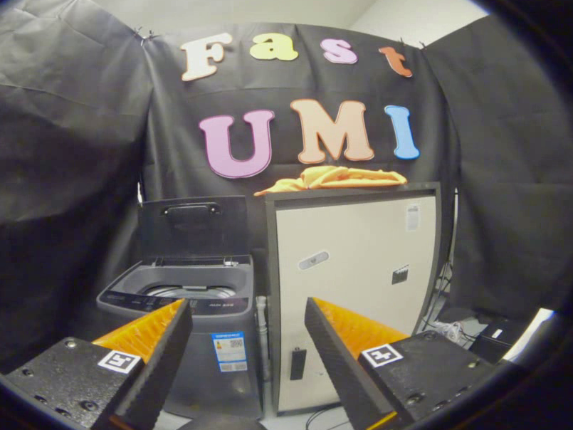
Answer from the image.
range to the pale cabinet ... 15.5 inches
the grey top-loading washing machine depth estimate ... 17.5 inches
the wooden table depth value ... wooden table not visible
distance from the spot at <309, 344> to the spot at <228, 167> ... 28.9 inches
